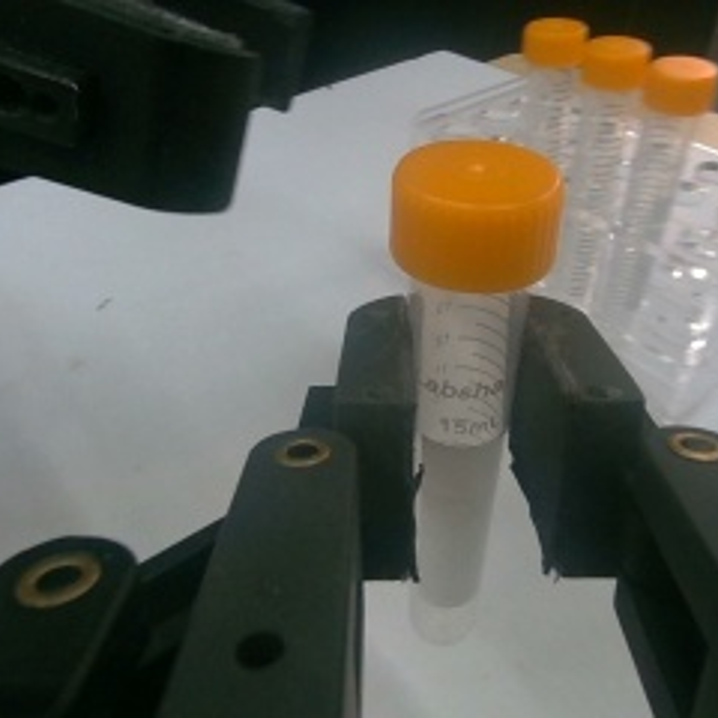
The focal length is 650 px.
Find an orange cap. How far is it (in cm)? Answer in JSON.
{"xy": [474, 216], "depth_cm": 6.5}
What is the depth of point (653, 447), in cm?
7.3
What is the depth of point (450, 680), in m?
0.181
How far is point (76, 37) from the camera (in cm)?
8.2
